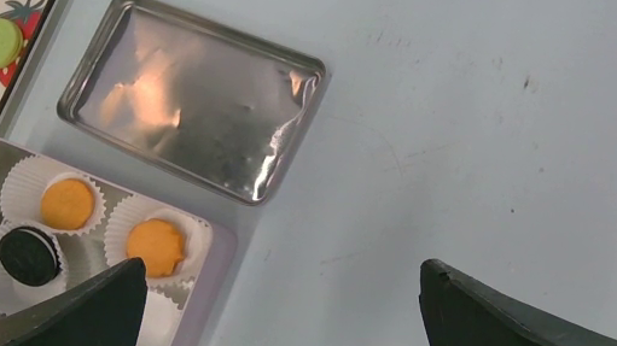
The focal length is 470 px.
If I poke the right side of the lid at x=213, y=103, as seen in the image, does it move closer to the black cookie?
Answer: yes
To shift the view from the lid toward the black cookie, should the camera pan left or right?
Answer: left
